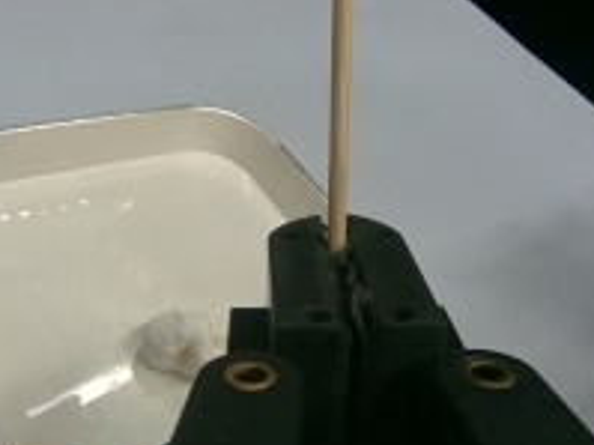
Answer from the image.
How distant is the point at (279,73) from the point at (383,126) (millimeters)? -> About 61mm
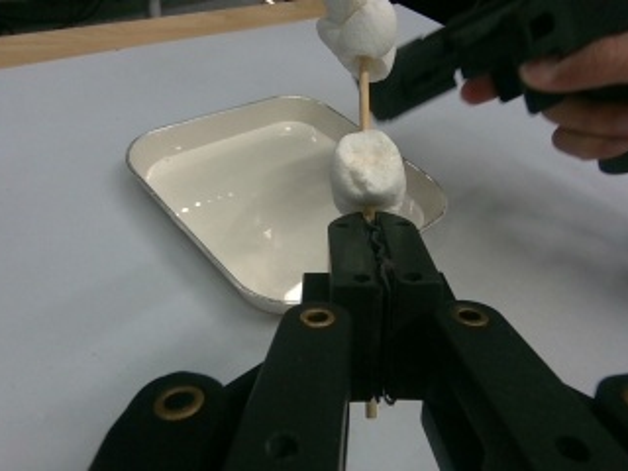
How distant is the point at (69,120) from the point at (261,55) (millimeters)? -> About 184mm
